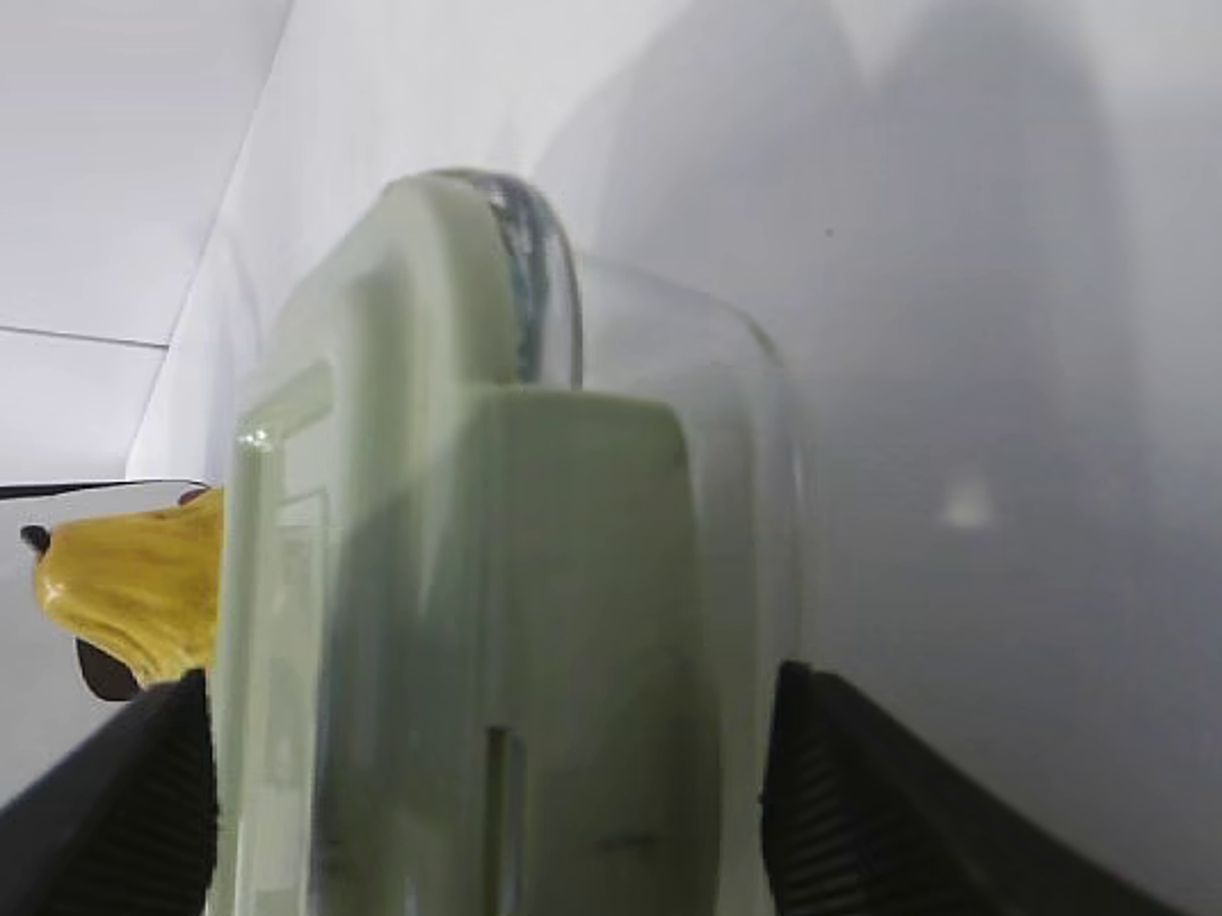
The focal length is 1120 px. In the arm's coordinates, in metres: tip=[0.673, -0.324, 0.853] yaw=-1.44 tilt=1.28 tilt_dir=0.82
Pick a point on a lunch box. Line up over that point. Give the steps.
Lunch box: at (492, 706)
Spot straight below the gripper: (485, 740)
Offset right in the picture ≈ 0.013 m
Offset up in the picture ≈ 0.000 m
Picture right, in the arm's axes = (cos(yaw), sin(yaw)) = (cos(-1.44), sin(-1.44)) = (0.130, -0.991)
Picture up, in the arm's axes = (-sin(yaw), cos(yaw)) = (0.991, 0.130)
Move = offset right × picture right + offset up × picture up = 0.013 × (0.130, -0.991) + 0.000 × (0.991, 0.130) = (0.002, -0.013) m
Target = tip + move = (0.673, -0.324) + (0.002, -0.013) = (0.675, -0.337) m
Distance to move = √(0.002² + (-0.013)²) = 0.013 m
Lined up before the move (within 0.02 m)? 0.013 < 0.02, so yes
